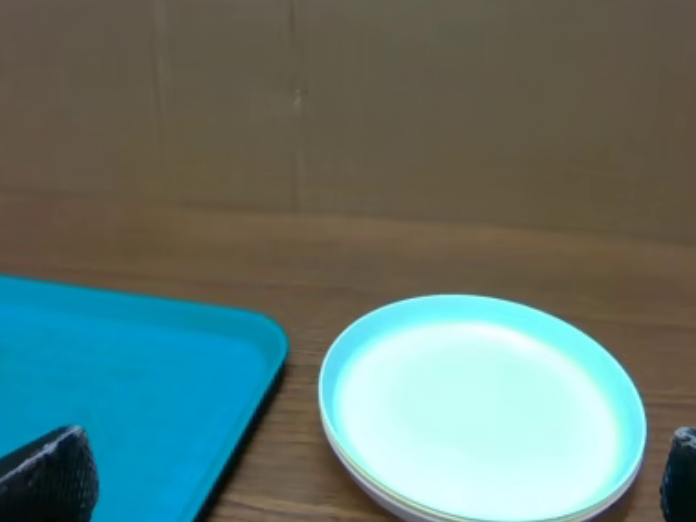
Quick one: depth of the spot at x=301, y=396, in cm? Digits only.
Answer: 38
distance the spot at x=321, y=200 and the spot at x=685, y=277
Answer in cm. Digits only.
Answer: 36
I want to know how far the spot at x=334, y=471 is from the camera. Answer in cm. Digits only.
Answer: 33
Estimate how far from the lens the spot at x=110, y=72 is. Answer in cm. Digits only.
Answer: 63
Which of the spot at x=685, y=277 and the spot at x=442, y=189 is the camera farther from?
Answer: spot at x=442, y=189
